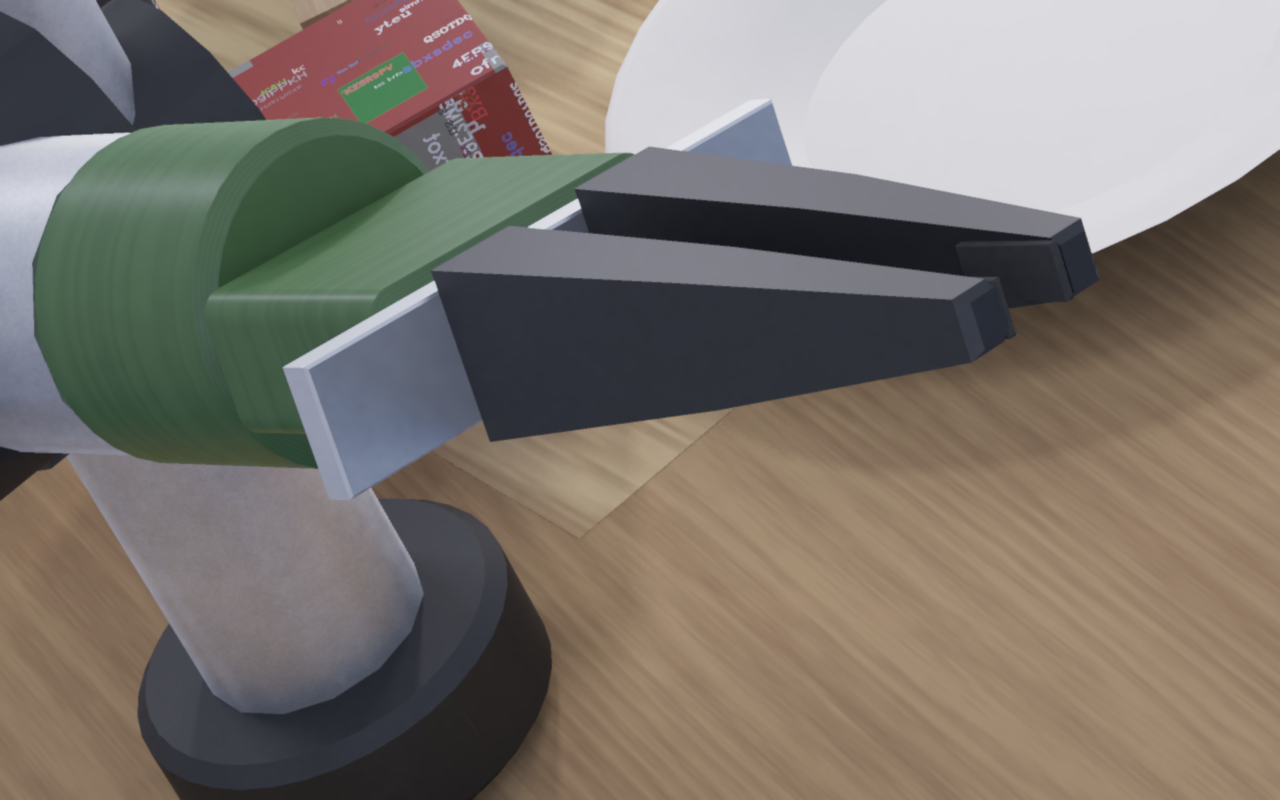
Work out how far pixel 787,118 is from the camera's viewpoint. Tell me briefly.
Roughly 1300 mm from the viewpoint.

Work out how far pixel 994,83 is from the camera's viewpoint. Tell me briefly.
Roughly 1278 mm from the viewpoint.

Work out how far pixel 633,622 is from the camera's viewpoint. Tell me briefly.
Roughly 1176 mm from the viewpoint.

